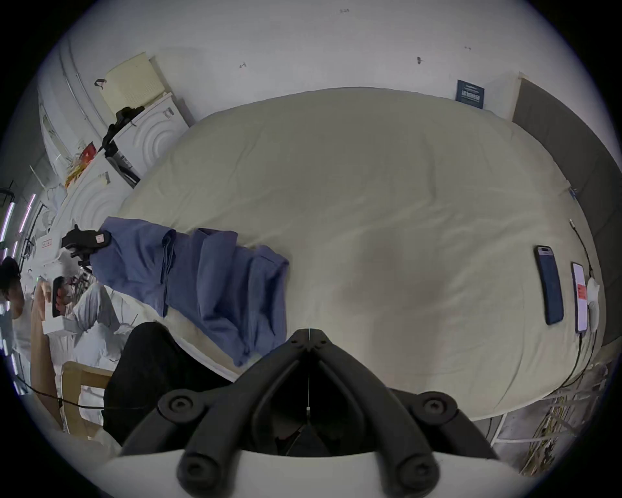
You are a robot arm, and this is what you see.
lens-to-pixel (313, 266) distance - 249 millimeters.
pixel (377, 298) observed depth - 211 millimeters.
larger camera distance pixel (465, 219) or pixel (439, 386) - Pixel (465, 219).
lens-to-pixel (220, 109) distance - 979 millimeters.
pixel (247, 220) range from camera - 315 millimeters.
depth to pixel (305, 311) - 222 millimeters.
